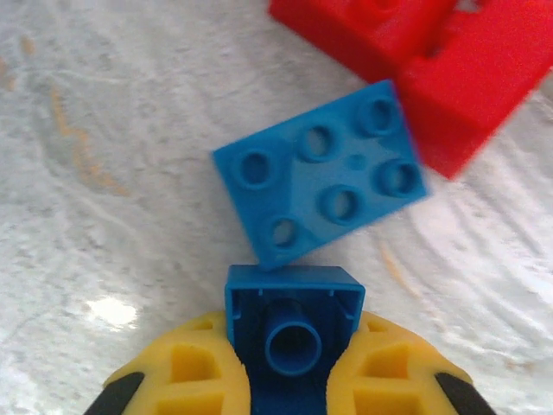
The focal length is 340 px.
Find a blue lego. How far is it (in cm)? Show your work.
Location: (320, 175)
Opposite edges: (238, 212), (410, 139)
Apparent size = sqrt((410 - 238)^2 + (212 - 139)^2) = 187 px
True size ≈ 4.7 cm
Depth = focal length * true size / apparent size = 340 * 4.7 / 187 = 8.5 cm
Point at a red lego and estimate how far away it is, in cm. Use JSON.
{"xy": [463, 68], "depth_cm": 7.4}
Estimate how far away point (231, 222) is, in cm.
9.9
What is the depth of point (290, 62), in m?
0.098
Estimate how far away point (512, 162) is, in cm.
11.2
